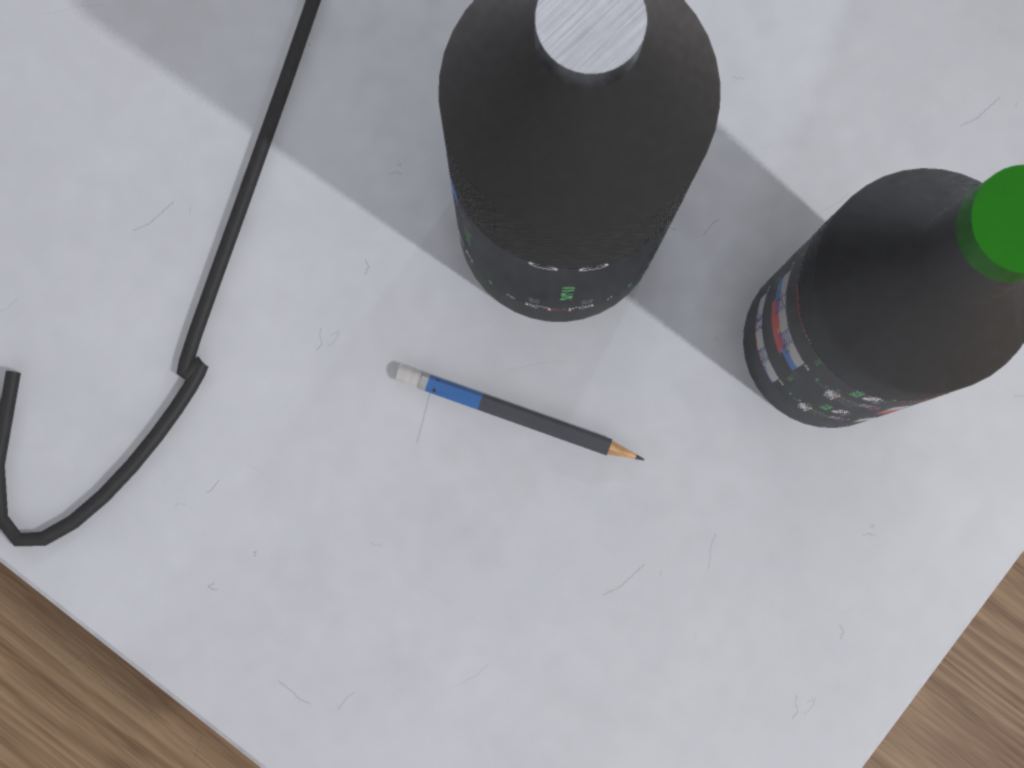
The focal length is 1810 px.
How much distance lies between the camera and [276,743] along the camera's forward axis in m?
0.775

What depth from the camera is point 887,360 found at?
0.591m

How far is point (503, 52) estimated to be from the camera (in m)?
0.526

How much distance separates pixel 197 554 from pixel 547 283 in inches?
8.40

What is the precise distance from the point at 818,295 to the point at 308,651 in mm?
296

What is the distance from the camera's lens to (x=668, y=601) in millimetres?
781

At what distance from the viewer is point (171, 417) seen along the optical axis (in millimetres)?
781

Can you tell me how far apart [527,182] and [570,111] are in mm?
37

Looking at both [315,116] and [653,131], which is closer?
[653,131]

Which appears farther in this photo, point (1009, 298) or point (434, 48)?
point (434, 48)

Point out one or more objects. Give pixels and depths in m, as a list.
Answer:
- pencil [511, 412]: 0.781 m

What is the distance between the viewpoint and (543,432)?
78.3 centimetres

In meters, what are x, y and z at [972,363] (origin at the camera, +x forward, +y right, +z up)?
(0.588, 0.149, 0.007)

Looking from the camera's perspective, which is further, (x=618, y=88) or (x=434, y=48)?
(x=434, y=48)

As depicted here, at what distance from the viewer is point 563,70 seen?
488 millimetres

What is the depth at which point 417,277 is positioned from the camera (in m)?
0.793

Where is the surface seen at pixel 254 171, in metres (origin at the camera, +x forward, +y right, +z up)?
(0.790, -0.112, 0.093)

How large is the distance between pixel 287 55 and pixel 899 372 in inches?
13.15
